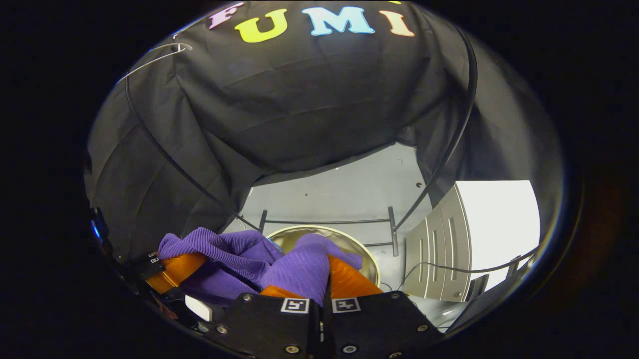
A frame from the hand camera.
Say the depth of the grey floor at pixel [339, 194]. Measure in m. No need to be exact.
Roughly 1.02 m

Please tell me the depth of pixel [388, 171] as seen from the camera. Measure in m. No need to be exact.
Roughly 1.03 m

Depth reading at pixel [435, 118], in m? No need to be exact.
Roughly 0.79 m

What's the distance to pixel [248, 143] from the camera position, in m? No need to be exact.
Roughly 0.97 m

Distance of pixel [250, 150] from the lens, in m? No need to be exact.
Roughly 1.01 m

